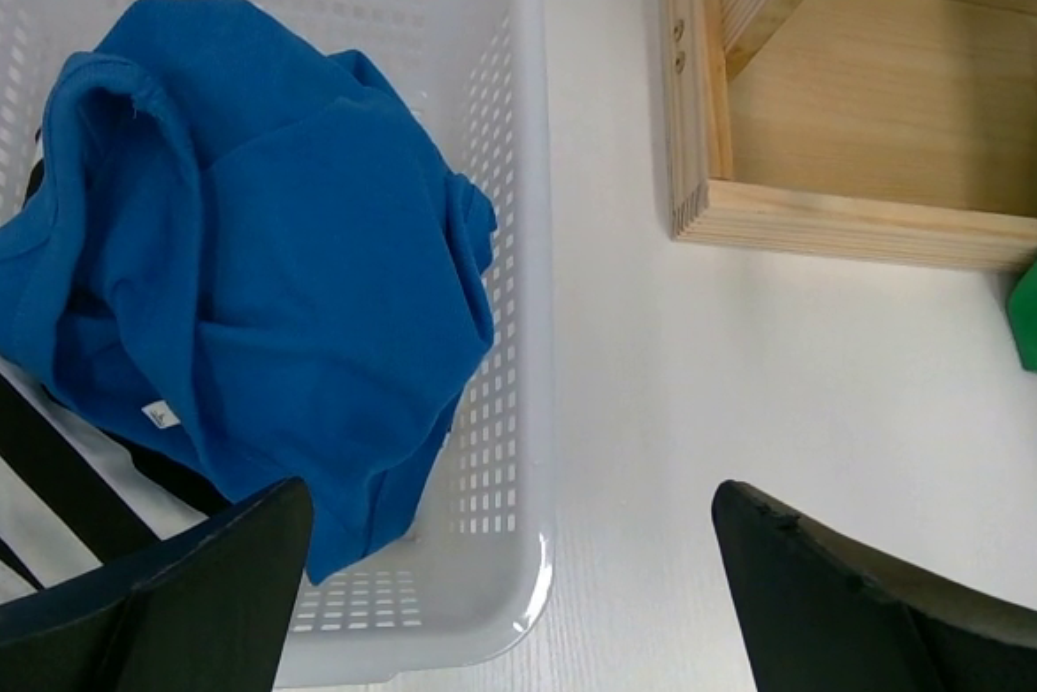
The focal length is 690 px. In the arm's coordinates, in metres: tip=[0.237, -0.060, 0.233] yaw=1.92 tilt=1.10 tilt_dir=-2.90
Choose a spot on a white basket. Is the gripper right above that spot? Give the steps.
White basket: pixel (443, 600)
Going straight down, the gripper lands at: (429, 530)
Offset right in the image ≈ 0.002 m
Offset up in the image ≈ -0.032 m
Image right, in the arm's axes = (cos(yaw), sin(yaw)) = (cos(1.92), sin(1.92)) = (-0.342, 0.940)
Image up, in the arm's axes = (-sin(yaw), cos(yaw)) = (-0.940, -0.342)
Move = offset right × image right + offset up × image up = 0.002 × (-0.342, 0.940) + (-0.032) × (-0.940, -0.342) = (0.029, 0.013) m
New position = tip + move = (0.237, -0.060) + (0.029, 0.013) = (0.266, -0.047) m
Distance to move = √(0.029² + 0.013²) = 0.032 m
Lined up (within 0.02 m)? 0.032 ≥ 0.02, so no
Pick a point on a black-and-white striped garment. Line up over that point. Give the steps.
Black-and-white striped garment: pixel (57, 503)
Going straight down, the gripper lands at: (429, 530)
Offset right in the image ≈ -0.144 m
Offset up in the image ≈ 0.004 m
Image right, in the arm's axes = (cos(yaw), sin(yaw)) = (cos(1.92), sin(1.92)) = (-0.342, 0.940)
Image up, in the arm's axes = (-sin(yaw), cos(yaw)) = (-0.940, -0.342)
Move = offset right × image right + offset up × image up = -0.144 × (-0.342, 0.940) + 0.004 × (-0.940, -0.342) = (0.045, -0.137) m
New position = tip + move = (0.237, -0.060) + (0.045, -0.137) = (0.282, -0.197) m
Distance to move = √(0.045² + (-0.137)²) = 0.144 m
Lined up already (within 0.02 m)? 0.144 ≥ 0.02, so no
